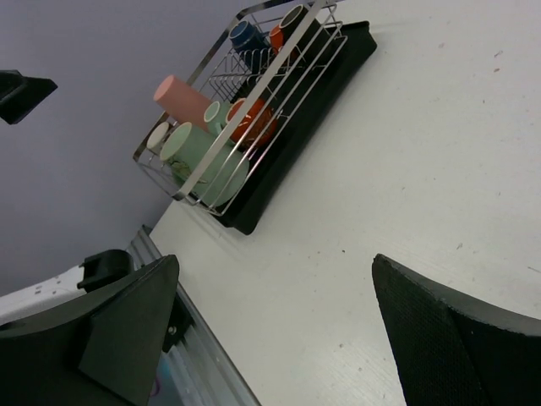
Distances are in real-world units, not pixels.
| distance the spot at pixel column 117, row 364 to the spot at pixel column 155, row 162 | 70 cm. |
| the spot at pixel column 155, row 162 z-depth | 74 cm. |
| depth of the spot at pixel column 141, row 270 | 11 cm. |
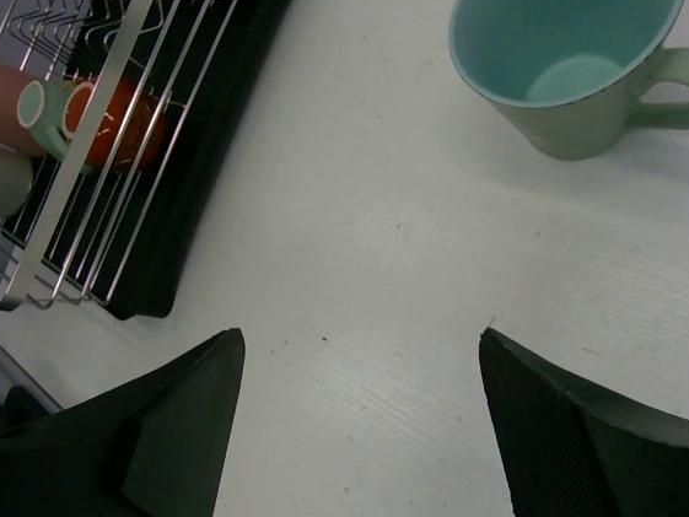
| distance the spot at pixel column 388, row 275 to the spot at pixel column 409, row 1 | 24 cm. |
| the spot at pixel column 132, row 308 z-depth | 44 cm. |
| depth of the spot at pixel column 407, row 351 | 34 cm. |
